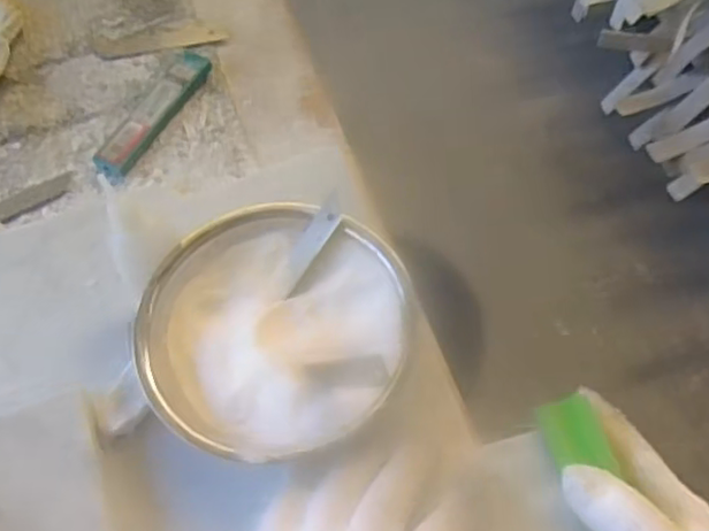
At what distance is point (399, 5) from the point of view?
1671 millimetres

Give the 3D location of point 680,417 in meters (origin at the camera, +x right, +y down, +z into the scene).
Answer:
(0.525, 0.246, 1.168)

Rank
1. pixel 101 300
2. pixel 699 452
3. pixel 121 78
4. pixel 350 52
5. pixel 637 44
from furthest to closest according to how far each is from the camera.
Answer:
1. pixel 350 52
2. pixel 637 44
3. pixel 699 452
4. pixel 121 78
5. pixel 101 300

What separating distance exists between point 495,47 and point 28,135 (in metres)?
1.263

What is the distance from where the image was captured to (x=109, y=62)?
0.561m

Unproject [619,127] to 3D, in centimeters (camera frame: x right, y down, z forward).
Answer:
(53.4, -27.9, 146.1)

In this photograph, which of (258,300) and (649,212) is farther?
(649,212)

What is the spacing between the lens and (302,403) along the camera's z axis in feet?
1.252

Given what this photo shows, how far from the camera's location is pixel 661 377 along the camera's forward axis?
1.195 meters

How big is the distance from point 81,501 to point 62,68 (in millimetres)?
343

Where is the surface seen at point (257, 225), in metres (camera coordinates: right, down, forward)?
(-0.060, -0.024, 0.446)

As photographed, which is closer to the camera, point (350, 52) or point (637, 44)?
point (637, 44)

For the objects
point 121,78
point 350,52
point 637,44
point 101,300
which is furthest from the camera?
point 350,52

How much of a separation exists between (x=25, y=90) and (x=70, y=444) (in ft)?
0.972

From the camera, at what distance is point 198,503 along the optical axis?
39.7cm

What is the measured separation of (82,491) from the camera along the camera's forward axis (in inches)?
14.94

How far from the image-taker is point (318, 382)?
0.385 m

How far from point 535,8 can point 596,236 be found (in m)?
0.512

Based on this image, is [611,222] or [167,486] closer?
[167,486]

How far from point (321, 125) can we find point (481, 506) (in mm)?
294

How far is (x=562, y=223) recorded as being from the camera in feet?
4.899

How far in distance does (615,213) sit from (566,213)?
0.331 feet

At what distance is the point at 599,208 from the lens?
57.12 inches
